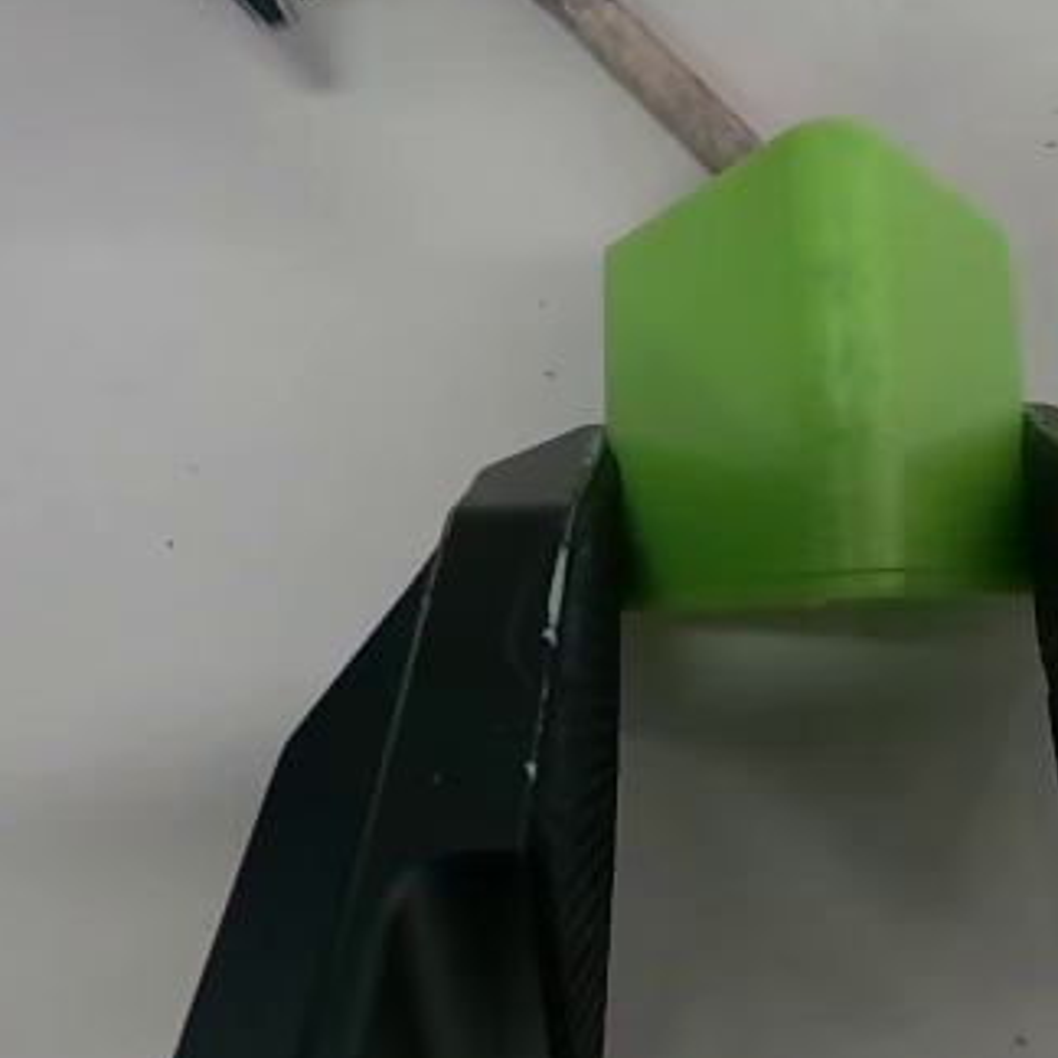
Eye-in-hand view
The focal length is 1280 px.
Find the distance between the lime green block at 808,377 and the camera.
7.7 cm.
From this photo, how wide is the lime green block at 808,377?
3.0 cm.
